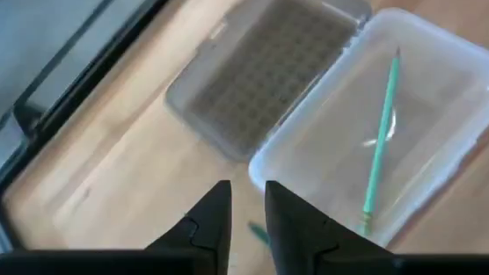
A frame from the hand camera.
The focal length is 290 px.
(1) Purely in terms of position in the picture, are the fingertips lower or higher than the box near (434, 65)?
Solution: In the picture, the fingertips appear lower than the box near (434, 65).
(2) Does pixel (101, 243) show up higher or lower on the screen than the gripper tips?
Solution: Pixel (101, 243) is lower in the camera image.
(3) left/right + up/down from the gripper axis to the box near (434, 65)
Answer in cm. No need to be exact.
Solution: It's 20cm to the right and 4cm up.
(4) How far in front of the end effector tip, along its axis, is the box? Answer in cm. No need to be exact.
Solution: That'd be 20cm.
